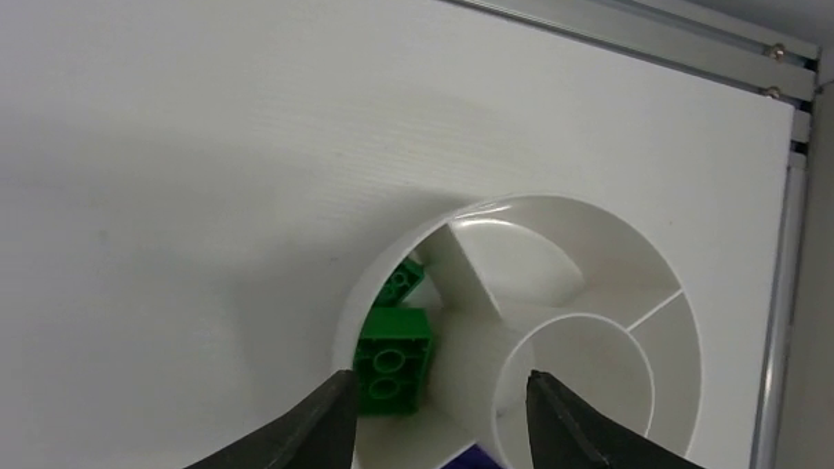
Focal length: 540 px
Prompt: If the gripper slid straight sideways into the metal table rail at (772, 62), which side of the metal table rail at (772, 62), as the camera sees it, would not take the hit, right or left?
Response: right

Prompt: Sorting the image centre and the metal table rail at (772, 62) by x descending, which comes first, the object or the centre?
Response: the object

